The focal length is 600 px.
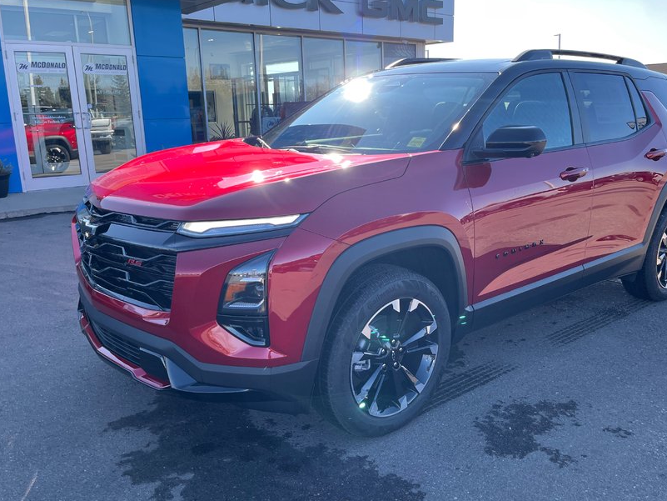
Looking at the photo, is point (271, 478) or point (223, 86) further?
point (223, 86)

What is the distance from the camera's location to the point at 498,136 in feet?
9.99

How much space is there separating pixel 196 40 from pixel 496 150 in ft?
47.1

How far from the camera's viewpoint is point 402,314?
2.95 meters

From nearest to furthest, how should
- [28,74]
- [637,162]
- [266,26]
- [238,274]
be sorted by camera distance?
1. [238,274]
2. [637,162]
3. [28,74]
4. [266,26]

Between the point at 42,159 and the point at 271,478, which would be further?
the point at 42,159

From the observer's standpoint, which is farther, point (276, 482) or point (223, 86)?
point (223, 86)

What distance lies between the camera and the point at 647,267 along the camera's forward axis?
15.1 feet

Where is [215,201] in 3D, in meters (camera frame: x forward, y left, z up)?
(2.49, 0.48, 0.20)

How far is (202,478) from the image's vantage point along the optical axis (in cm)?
270

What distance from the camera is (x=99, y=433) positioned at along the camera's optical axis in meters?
3.09

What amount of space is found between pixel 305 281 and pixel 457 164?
111 centimetres

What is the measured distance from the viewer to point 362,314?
2.73 meters

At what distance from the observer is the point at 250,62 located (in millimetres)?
17126

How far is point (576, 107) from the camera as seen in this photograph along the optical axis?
3881mm

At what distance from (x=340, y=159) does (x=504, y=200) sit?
93 centimetres

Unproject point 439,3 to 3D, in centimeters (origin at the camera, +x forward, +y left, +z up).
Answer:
(2014, -356, 829)

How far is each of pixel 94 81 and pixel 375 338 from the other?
10637mm

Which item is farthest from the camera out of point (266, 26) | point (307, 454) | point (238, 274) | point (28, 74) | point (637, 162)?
point (266, 26)

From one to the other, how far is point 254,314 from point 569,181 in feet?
7.28

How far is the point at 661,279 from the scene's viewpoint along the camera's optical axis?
4.79m

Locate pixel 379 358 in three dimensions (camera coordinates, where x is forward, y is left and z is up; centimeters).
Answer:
(292, -22, -53)

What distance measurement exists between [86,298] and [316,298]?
1309mm
